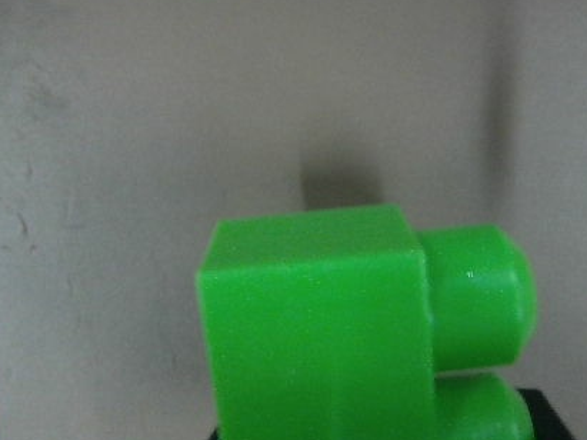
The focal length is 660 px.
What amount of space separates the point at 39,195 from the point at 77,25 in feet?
0.14

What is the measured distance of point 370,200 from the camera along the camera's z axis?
161mm

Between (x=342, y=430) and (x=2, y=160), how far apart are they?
10.3 centimetres

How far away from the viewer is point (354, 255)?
0.11 meters

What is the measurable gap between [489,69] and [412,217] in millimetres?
40

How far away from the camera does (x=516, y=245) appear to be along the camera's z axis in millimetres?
163

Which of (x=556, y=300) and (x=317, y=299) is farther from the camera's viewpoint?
(x=556, y=300)

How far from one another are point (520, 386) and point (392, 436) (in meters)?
0.07

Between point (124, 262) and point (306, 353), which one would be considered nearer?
point (306, 353)

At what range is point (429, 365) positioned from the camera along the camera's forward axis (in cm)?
11.6

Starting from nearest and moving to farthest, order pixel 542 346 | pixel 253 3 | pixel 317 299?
1. pixel 317 299
2. pixel 253 3
3. pixel 542 346

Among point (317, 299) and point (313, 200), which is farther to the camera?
point (313, 200)

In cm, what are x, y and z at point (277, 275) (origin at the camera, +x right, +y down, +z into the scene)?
(-0.3, 0.9, 11.2)

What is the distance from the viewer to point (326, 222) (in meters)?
0.13

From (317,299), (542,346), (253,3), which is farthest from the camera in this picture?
(542,346)

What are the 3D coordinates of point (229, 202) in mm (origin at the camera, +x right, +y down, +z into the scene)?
(-16, -4, 162)

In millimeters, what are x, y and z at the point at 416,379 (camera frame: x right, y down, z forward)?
(21, 28, 116)

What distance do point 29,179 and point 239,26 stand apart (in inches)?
2.46

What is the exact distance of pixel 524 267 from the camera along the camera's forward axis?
12.8 cm

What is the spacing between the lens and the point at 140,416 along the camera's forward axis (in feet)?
0.59

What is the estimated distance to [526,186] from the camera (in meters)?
0.16

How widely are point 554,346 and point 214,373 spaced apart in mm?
99

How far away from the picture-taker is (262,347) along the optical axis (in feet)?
0.38
